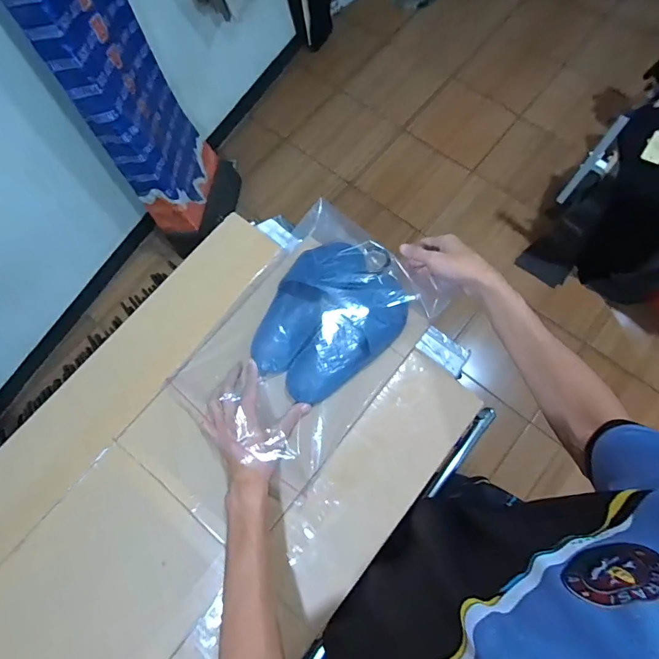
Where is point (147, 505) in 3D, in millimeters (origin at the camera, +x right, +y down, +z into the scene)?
(-256, 248, 573)

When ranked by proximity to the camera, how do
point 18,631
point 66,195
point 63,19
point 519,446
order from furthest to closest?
point 66,195 → point 519,446 → point 63,19 → point 18,631

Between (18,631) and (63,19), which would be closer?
(18,631)

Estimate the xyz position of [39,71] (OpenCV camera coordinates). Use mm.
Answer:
(-907, -809, 1276)

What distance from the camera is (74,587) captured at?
55.1 centimetres

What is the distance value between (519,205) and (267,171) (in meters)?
1.084

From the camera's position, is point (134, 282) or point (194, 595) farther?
point (134, 282)

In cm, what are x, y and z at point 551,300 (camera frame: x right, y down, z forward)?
(90.4, -11.6, 165.8)

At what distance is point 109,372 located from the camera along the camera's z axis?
0.607m

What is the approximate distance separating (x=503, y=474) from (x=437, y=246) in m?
1.075

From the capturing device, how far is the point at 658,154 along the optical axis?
122.8 cm

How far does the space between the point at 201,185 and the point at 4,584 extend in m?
1.459

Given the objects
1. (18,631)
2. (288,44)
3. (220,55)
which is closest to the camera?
(18,631)

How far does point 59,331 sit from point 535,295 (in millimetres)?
1961

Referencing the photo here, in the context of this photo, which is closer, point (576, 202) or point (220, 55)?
point (576, 202)

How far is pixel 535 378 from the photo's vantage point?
0.505 m

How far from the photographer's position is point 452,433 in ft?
1.941

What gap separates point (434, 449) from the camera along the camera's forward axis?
58.7 centimetres

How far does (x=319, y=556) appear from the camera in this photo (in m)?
0.538

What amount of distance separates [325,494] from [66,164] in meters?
1.536

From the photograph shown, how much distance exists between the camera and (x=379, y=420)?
59.8 centimetres

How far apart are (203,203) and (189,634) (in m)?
1.493

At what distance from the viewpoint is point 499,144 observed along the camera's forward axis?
5.729 ft
